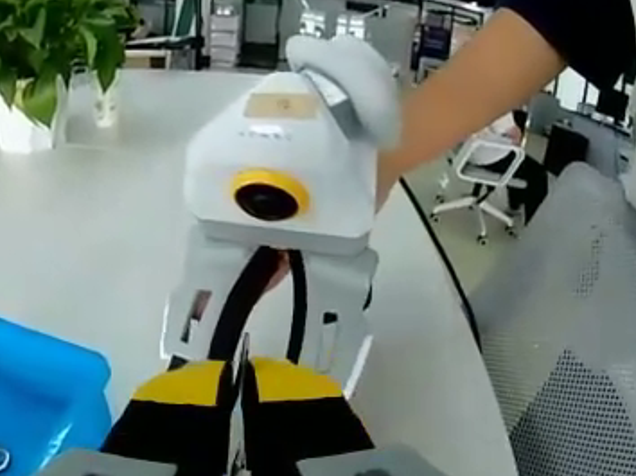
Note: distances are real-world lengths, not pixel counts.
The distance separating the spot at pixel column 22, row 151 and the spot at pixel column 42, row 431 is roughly 53 cm.
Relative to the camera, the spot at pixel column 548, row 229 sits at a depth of 27 cm.
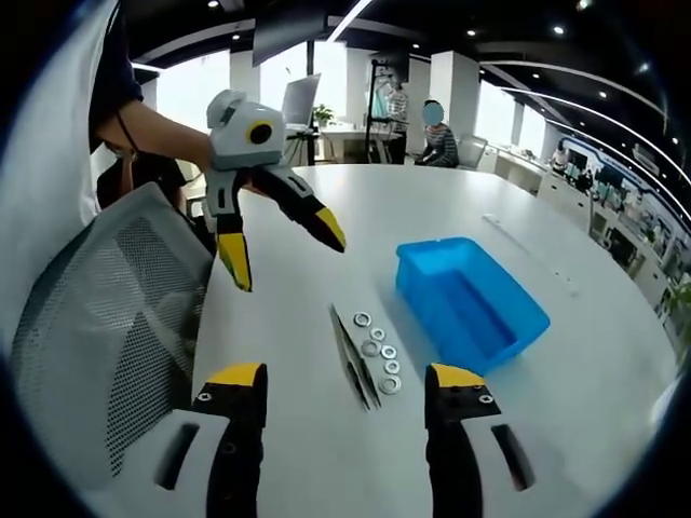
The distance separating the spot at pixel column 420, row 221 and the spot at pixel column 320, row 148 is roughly 349 cm.
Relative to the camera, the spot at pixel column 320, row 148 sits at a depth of 335 cm.
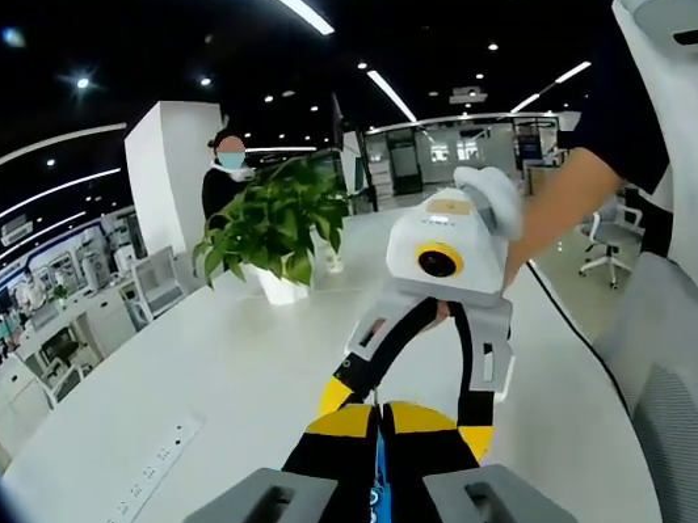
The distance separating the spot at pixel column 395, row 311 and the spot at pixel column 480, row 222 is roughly 9 cm.
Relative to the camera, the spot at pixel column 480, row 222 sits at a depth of 14 cm.
